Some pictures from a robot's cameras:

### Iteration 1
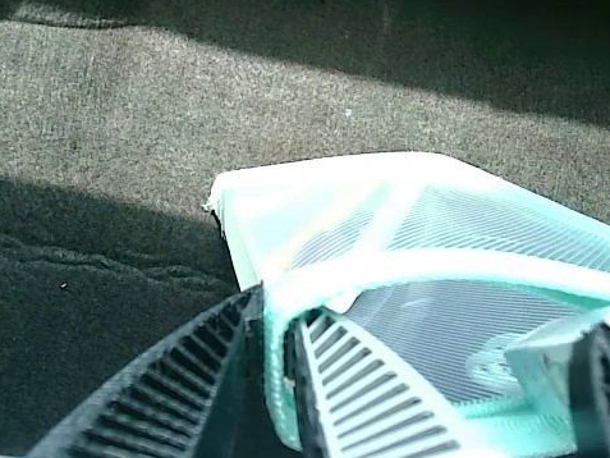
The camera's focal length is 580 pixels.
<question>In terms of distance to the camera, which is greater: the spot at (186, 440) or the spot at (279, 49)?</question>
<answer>The more distant is the spot at (279, 49).</answer>

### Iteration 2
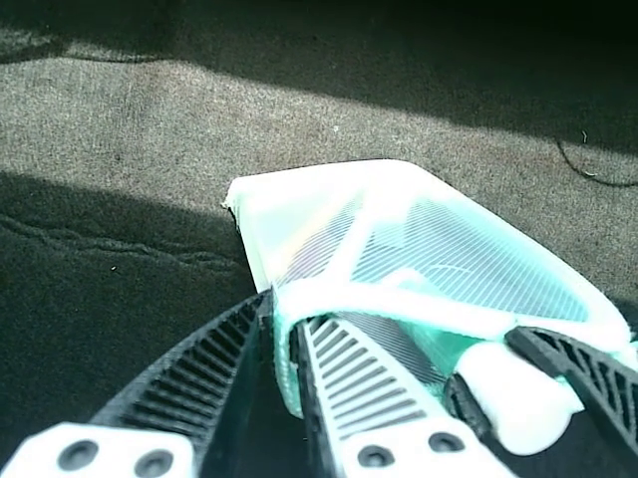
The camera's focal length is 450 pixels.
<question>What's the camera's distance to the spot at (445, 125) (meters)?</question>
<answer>I'd say 0.221m.</answer>
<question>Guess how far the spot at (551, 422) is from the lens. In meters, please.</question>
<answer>Roughly 0.103m from the viewpoint.</answer>

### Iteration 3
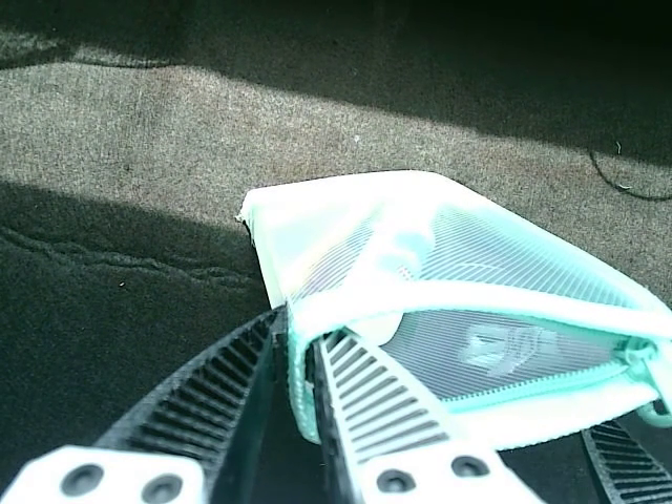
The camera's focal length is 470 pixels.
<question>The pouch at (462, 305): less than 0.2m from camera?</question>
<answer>Yep.</answer>
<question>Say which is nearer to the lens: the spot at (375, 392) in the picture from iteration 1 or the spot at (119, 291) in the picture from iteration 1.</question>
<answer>Should be the spot at (375, 392) in the picture from iteration 1.</answer>
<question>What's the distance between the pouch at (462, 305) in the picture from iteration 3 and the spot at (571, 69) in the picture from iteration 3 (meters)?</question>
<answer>It's about 0.153m.</answer>
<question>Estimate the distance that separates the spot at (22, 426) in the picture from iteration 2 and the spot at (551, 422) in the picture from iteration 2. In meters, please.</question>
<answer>It's about 0.257m.</answer>
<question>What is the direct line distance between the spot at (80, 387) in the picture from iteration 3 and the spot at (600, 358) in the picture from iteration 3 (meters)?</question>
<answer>I get 0.227m.</answer>
